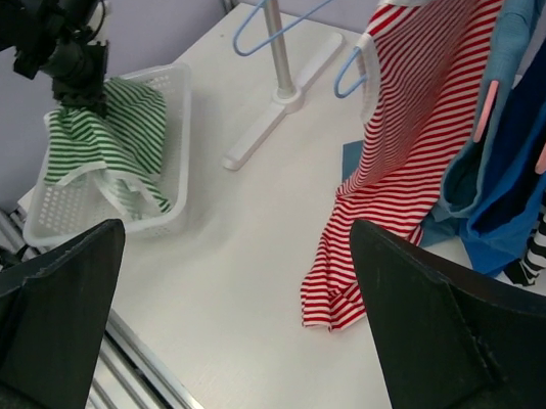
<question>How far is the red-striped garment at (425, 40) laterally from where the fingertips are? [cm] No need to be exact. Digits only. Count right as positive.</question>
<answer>+17</answer>
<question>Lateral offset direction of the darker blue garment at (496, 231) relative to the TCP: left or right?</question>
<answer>right</answer>
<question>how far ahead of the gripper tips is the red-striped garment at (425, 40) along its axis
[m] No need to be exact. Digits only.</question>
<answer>0.24</answer>
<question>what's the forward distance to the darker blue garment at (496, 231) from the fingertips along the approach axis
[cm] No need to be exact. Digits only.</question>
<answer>11</answer>
